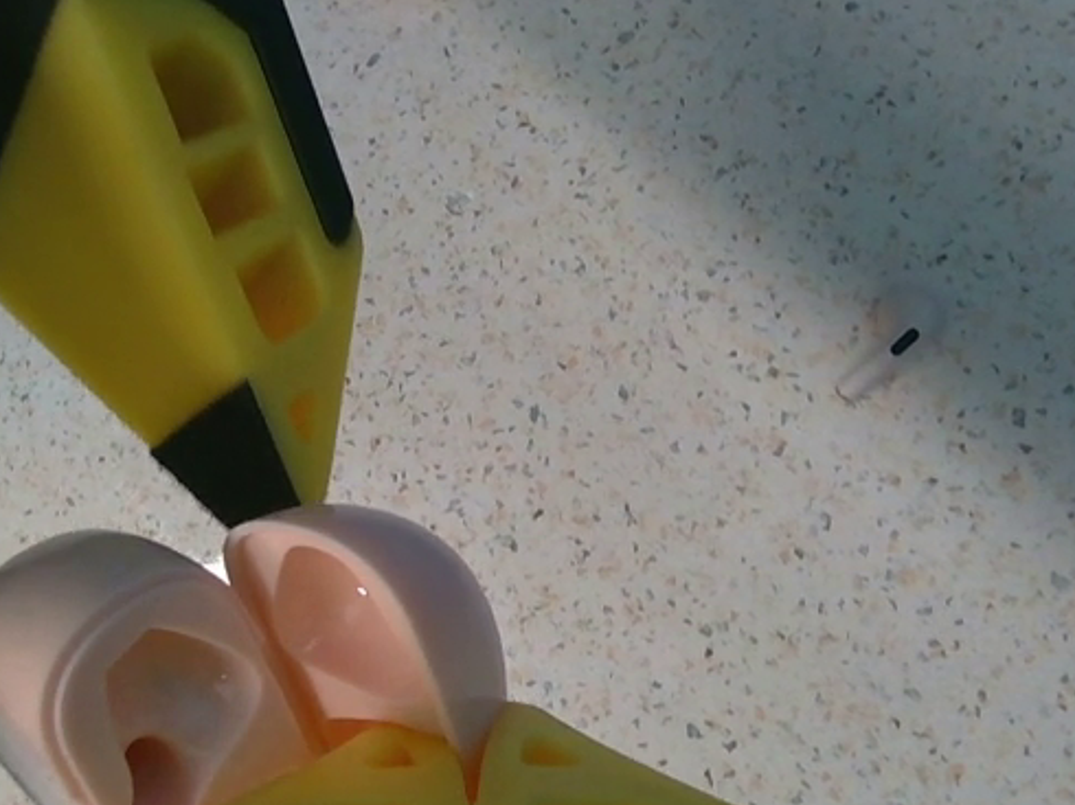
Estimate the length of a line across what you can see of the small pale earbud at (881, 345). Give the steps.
Physical span ≈ 3.5 cm
Endpoints: (838, 389), (933, 295)
Apparent span = √((933 − 838)² + (389 − 295)²) = 134 px
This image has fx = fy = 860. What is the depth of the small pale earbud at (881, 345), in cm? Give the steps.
Depth = focal length × physical span ÷ apparent span = 860 × 3.5 ÷ 134 = 22.5 cm
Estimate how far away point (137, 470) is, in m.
0.301
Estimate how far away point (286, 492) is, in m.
0.101
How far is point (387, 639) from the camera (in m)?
0.076
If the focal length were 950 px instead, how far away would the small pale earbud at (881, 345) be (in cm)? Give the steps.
Depth = focal length × physical span ÷ apparent span = 950 × 3.5 ÷ 134 = 24.8 cm
